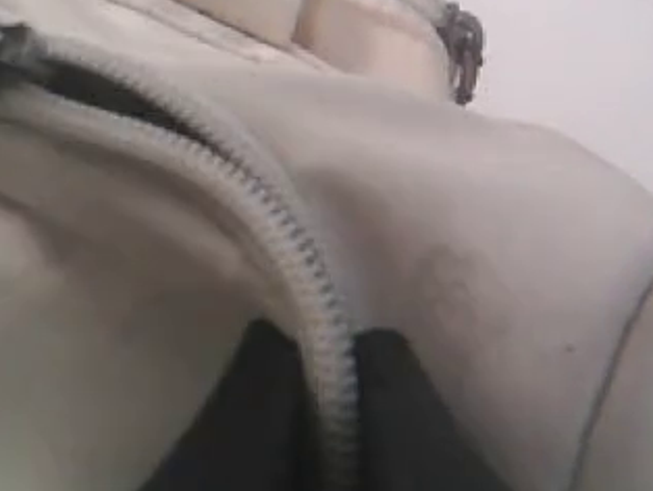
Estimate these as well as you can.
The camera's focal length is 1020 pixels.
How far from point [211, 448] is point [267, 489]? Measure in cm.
0.8 cm
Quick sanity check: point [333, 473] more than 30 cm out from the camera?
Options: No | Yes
No
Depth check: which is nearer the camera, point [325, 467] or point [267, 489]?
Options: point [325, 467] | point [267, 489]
point [267, 489]
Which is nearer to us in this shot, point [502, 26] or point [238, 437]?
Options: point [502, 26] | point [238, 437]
point [238, 437]
